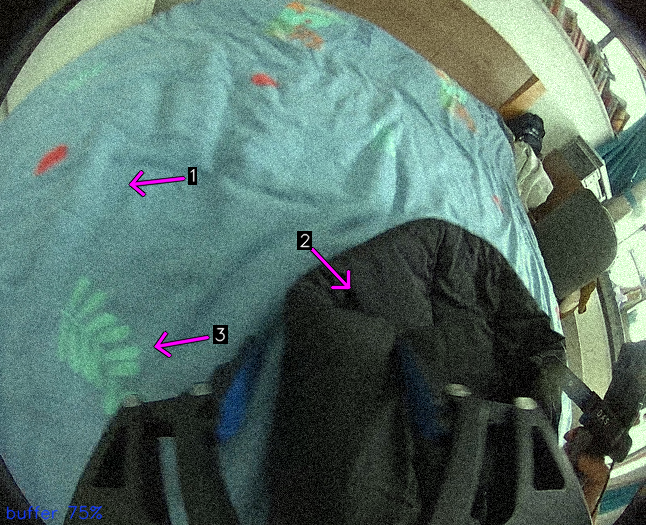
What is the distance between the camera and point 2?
13.1 cm
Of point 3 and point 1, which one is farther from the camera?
Point 1
